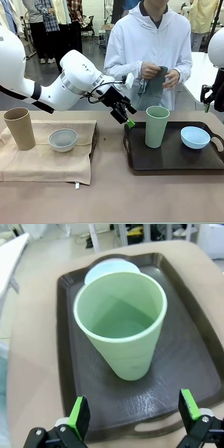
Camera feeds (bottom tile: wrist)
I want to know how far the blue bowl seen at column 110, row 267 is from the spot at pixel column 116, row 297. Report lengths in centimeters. 18.4 cm.
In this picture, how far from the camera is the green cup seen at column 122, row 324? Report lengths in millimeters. 248 mm.
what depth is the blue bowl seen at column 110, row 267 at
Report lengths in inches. 14.0 in.
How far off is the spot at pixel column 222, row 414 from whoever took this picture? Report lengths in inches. 8.7 in.
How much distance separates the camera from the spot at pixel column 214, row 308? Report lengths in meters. 0.327 m.
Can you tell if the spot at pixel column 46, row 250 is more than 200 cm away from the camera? Yes.
